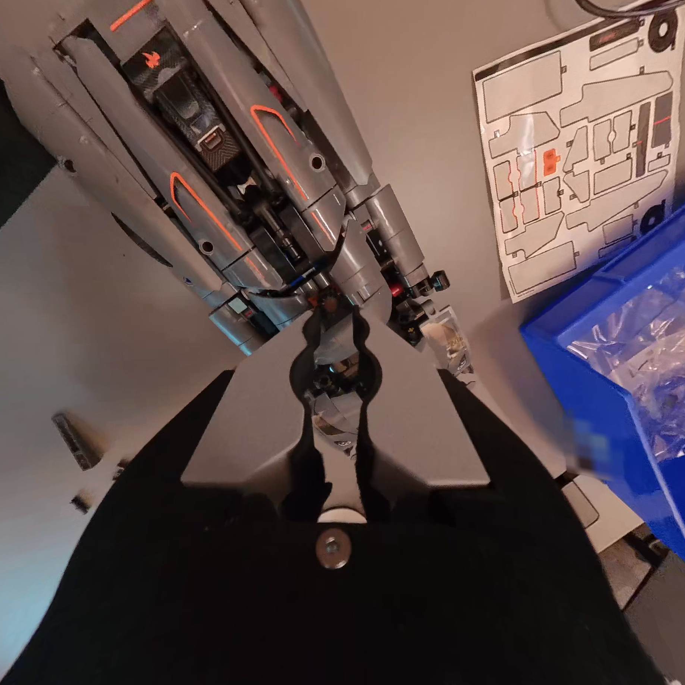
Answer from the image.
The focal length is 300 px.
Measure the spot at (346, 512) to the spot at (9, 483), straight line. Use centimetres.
28.2

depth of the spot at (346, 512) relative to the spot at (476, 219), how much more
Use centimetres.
7.9

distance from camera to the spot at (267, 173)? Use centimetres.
12.6

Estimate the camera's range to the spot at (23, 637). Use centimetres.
29.3

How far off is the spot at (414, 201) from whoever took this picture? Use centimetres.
21.2

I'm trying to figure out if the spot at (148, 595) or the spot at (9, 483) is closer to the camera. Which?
spot at (148, 595)

